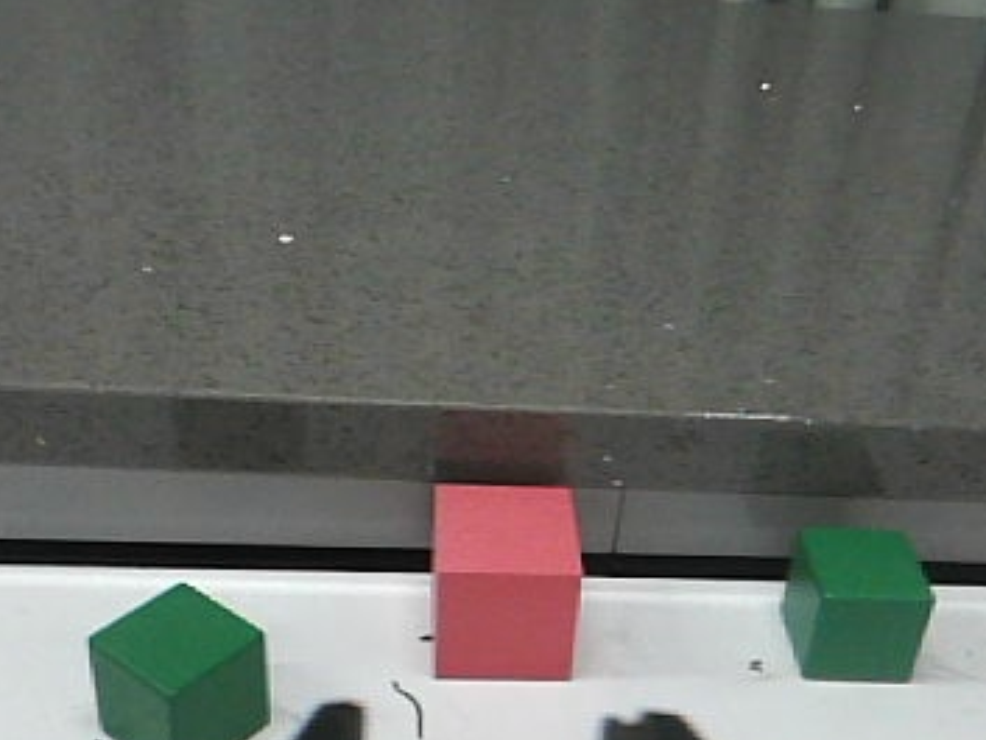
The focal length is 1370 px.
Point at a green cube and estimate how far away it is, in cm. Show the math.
Pixel: (182, 663)
Endpoints: (107, 731), (256, 626)
Span in pixels = √((256 − 107)² + (731 − 626)²) = 182 px
True span ≈ 7.2 cm
Distance = focal length × true span ÷ span in pixels = 1370 × 7.2 ÷ 182 = 54.2 cm
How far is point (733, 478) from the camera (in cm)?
61.5
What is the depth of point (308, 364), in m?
0.603
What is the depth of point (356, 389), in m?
0.589
